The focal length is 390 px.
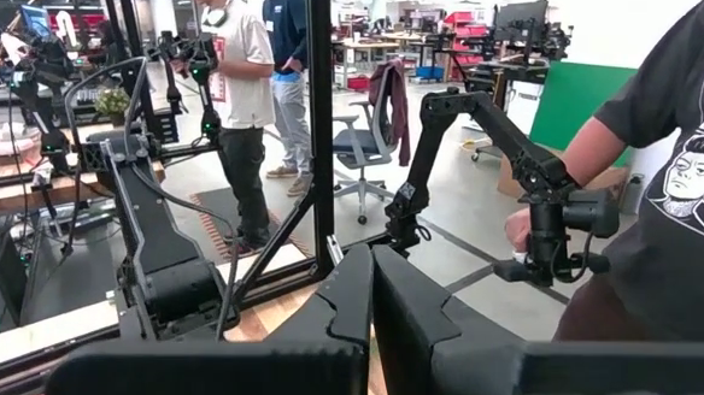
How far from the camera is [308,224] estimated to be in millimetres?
879

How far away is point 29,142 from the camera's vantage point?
1.849 metres

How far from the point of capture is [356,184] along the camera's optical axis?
3.336m

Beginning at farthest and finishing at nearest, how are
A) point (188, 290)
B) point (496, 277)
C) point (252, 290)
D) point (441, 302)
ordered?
point (496, 277), point (252, 290), point (188, 290), point (441, 302)

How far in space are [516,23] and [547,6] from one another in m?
0.301

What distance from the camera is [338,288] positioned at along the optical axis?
0.251ft

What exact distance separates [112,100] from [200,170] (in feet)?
4.387

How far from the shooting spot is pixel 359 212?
303.9 centimetres

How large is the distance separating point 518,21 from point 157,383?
13.568 ft

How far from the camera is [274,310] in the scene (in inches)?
32.27

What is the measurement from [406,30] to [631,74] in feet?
10.845

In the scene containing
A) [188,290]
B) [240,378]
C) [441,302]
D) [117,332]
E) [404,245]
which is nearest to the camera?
[240,378]

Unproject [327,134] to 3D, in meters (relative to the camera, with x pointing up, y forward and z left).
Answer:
(0.123, 0.764, 0.049)

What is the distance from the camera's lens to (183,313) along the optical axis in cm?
39.3

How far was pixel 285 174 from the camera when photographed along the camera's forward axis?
360.6cm

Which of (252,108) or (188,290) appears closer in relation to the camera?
(188,290)

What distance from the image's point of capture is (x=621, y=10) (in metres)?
3.007

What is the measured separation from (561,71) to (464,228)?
1622 mm

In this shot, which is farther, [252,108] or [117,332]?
[252,108]

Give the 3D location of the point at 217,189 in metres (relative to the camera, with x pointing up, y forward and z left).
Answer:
(0.064, 3.189, 1.109)

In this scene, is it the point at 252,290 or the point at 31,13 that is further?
the point at 31,13

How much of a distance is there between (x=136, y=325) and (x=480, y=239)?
245.7 centimetres

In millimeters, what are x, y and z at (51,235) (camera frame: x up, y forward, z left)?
(-246, 2446, 1944)
